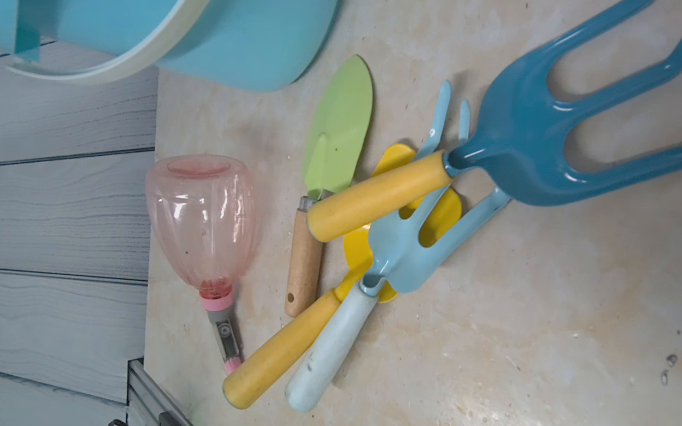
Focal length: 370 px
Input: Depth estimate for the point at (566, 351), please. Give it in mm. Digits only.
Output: 145
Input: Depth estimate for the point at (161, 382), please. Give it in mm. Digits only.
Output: 565
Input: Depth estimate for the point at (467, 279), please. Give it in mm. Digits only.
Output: 188
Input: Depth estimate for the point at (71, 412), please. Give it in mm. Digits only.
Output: 656
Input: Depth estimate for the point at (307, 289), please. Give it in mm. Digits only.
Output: 278
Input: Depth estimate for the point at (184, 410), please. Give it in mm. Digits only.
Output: 491
